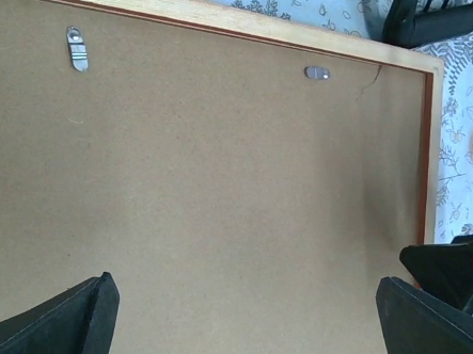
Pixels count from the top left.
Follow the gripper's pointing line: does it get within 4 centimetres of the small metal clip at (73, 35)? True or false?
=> false
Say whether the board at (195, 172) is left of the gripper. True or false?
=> true
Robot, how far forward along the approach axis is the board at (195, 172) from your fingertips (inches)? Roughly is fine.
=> 5 inches
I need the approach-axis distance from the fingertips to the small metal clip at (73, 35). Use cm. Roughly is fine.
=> 15 centimetres
